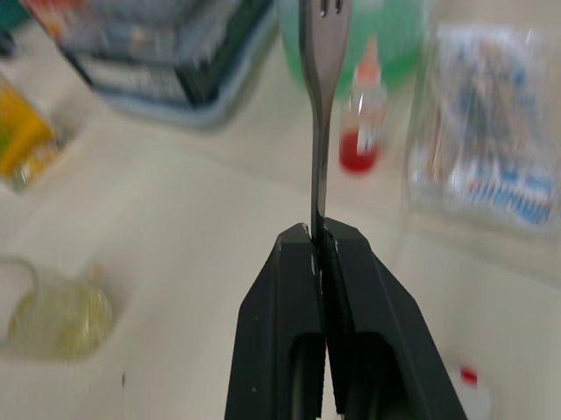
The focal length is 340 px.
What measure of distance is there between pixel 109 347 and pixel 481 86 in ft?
1.37

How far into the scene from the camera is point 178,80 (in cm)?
34.6

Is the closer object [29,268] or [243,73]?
[29,268]

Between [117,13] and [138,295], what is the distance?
0.971ft

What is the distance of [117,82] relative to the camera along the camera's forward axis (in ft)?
1.27

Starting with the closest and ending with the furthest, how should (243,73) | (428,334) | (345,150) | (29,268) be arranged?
(428,334) < (29,268) < (345,150) < (243,73)

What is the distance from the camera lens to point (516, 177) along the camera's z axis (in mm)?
280

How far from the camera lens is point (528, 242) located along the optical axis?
294 mm

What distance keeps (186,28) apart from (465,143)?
0.953 ft

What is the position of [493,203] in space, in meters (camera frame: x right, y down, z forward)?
(0.170, -0.003, 0.272)

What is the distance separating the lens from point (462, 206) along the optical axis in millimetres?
279

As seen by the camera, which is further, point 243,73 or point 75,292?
point 243,73

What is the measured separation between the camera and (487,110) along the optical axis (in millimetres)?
312

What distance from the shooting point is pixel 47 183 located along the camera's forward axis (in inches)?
15.61

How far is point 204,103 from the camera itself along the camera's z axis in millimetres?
372

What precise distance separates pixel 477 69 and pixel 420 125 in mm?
89

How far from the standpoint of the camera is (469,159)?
0.29m

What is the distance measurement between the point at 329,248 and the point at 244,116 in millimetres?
350

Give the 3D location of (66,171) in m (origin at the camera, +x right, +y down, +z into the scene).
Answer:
(-0.252, -0.043, 0.402)

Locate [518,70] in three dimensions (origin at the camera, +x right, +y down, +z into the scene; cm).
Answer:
(23.6, -13.6, 33.6)

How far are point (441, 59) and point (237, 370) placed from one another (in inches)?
15.01

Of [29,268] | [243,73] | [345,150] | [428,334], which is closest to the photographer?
[428,334]

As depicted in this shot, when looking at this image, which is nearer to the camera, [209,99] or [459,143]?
[459,143]
